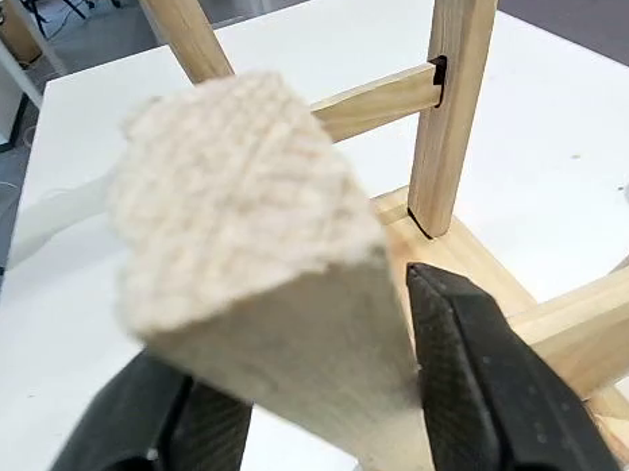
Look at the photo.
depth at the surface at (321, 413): 7 centimeters.
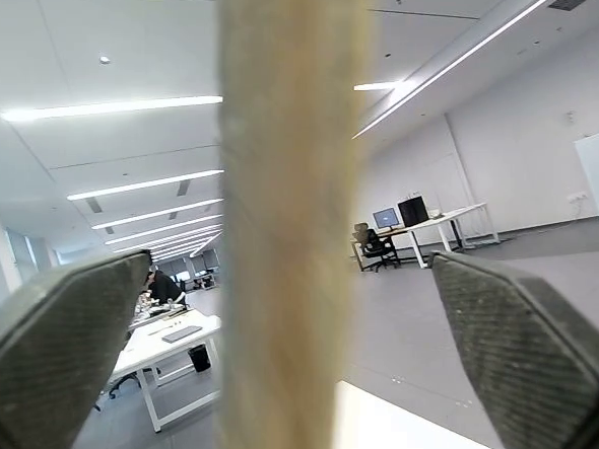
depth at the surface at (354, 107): 8 centimeters.
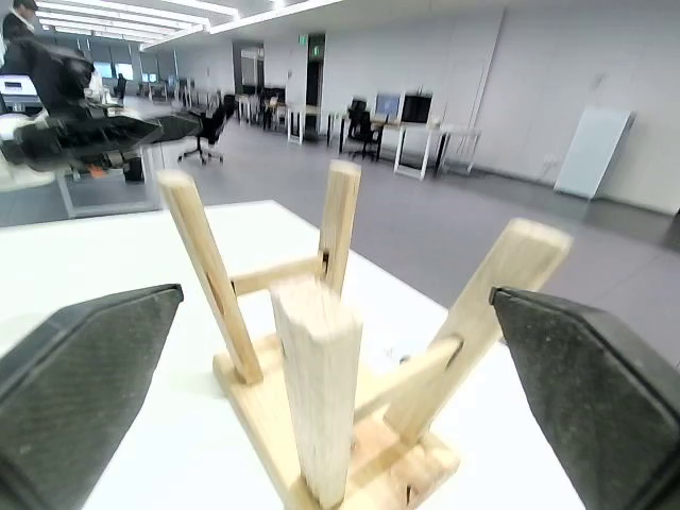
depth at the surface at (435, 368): 23 centimeters.
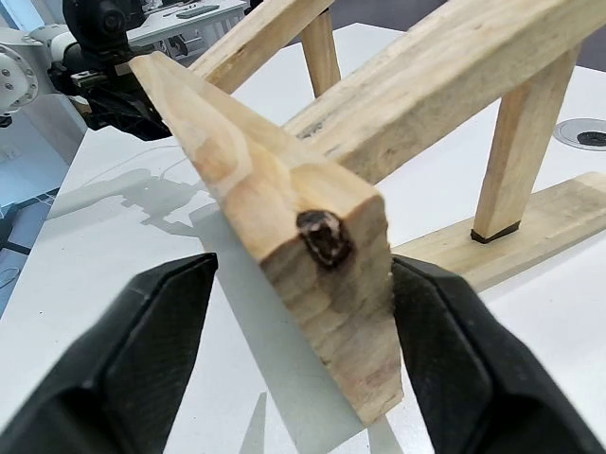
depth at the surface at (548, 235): 18 centimeters.
